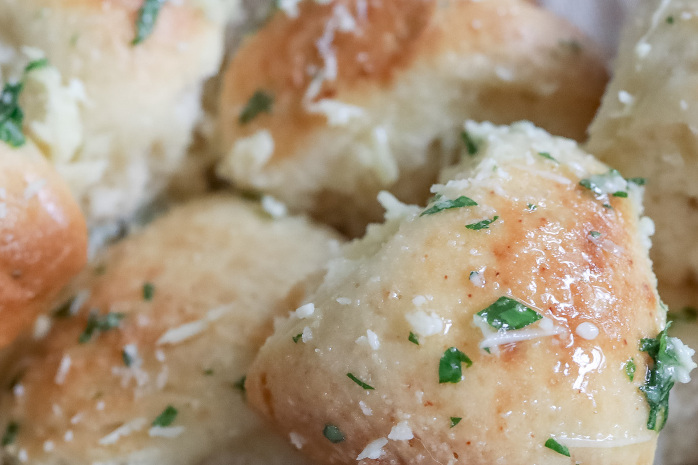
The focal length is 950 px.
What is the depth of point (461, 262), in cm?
11.2
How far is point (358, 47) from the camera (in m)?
0.146
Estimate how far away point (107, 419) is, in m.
0.130
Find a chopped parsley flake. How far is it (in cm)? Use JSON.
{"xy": [663, 374], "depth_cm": 11.4}
